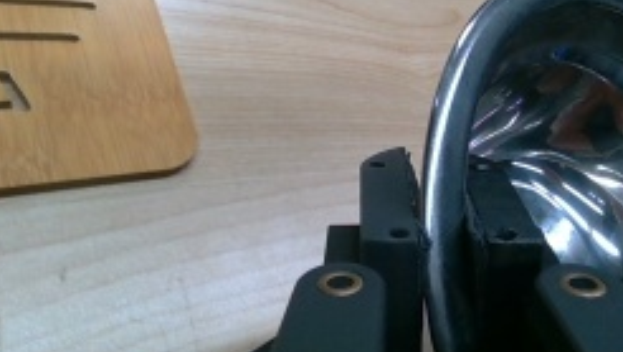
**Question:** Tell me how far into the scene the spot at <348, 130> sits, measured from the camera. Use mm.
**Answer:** 225mm

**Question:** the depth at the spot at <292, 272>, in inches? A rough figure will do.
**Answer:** 7in

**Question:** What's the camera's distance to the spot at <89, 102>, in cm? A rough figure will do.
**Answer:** 18cm

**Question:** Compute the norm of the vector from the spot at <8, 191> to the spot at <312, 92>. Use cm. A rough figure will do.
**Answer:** 11cm

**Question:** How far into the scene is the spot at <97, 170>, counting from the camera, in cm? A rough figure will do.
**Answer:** 17cm

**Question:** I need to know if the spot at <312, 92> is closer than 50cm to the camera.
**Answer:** Yes

